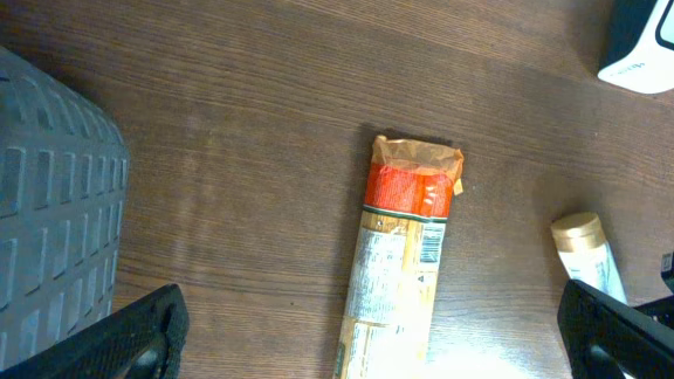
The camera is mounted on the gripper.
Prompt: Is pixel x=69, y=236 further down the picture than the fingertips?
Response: no

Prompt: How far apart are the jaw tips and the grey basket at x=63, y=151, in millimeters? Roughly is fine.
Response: 186 mm

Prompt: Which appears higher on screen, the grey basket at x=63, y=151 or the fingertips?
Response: the grey basket at x=63, y=151

